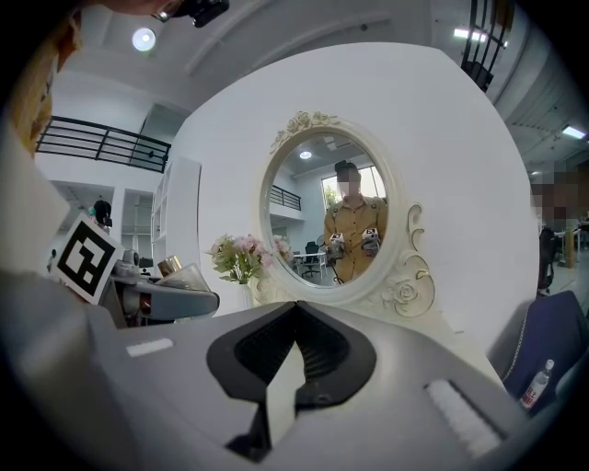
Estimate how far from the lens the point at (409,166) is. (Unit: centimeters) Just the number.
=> 29.5
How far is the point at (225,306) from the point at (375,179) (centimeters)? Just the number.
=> 100.5
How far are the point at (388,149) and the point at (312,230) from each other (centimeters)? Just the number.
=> 34.8
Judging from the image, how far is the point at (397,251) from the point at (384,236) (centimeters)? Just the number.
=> 5.2
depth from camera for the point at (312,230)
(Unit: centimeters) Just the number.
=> 47.4
